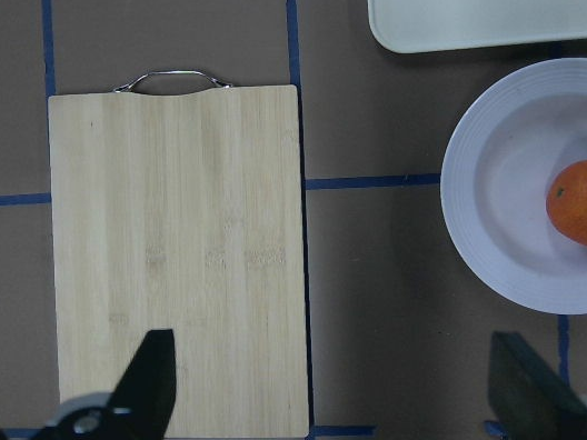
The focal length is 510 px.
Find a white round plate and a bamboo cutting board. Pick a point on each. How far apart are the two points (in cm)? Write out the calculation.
White round plate: pixel (559, 112), depth ≈ 46.6 cm
Bamboo cutting board: pixel (177, 189), depth ≈ 50.1 cm
Offset across the image ≈ 36.1 cm
Depth offset = 50.1 - 46.6 = 3.5 cm
Straight-line distance = √(offset across the image² + depth offset²) = √(36.1² + 3.5²) = 36.3 cm
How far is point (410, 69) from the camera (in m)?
0.49
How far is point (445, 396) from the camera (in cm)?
49.2
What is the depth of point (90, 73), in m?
0.51
